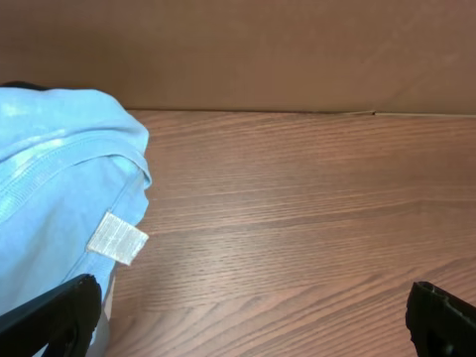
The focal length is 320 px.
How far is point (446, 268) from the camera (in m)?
0.508
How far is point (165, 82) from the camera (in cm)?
37.7
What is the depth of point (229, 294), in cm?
39.3
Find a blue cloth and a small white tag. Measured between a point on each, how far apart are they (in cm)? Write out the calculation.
Blue cloth: at (42, 164), depth ≈ 21.5 cm
Small white tag: at (117, 242), depth ≈ 23.1 cm
Offset in the image plane ≈ 7.1 cm
Depth offset = 23.1 - 21.5 = 1.6 cm
Straight-line distance = sqrt(offset in the image plane^2 + depth offset^2) = sqrt(7.1^2 + 1.6^2) = 7.3 cm
